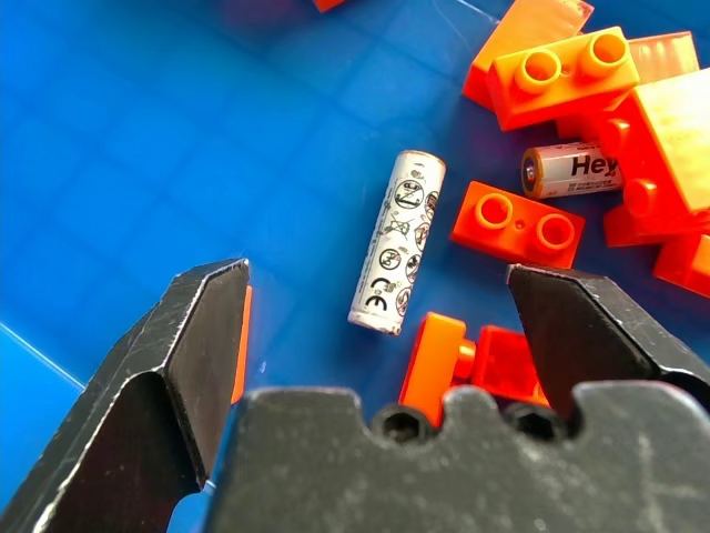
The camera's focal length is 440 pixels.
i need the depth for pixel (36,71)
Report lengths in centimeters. 14.5 cm
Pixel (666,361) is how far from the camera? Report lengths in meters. 0.061 m
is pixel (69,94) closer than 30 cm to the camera yes
